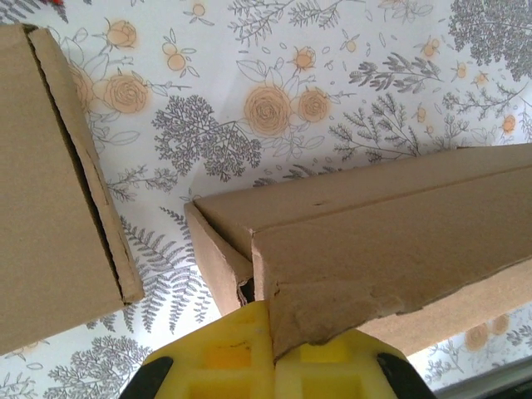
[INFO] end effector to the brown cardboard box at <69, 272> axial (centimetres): 7.3
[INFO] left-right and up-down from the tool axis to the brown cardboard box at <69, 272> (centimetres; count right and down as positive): -11.3, 4.2
